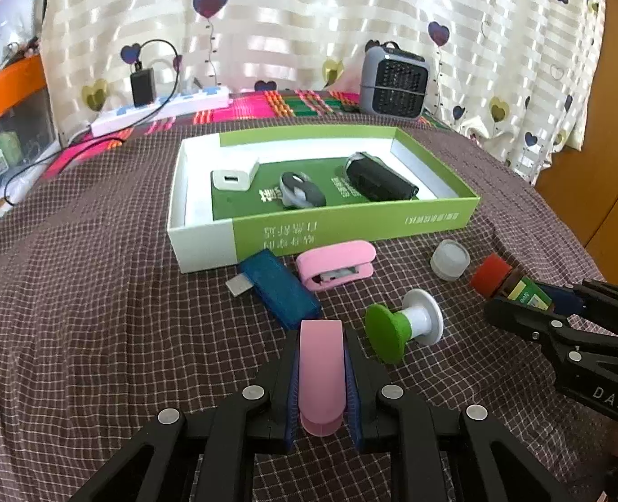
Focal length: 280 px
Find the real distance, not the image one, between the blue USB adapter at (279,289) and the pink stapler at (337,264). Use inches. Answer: 1.4 inches
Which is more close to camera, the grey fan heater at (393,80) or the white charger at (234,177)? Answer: the white charger
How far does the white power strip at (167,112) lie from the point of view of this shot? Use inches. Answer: 15.0 inches
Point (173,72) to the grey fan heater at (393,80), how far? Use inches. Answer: 16.2 inches
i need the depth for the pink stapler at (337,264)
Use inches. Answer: 6.3 inches
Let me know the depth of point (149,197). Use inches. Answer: 8.7 inches
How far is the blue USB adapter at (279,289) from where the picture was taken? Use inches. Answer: 5.9 inches
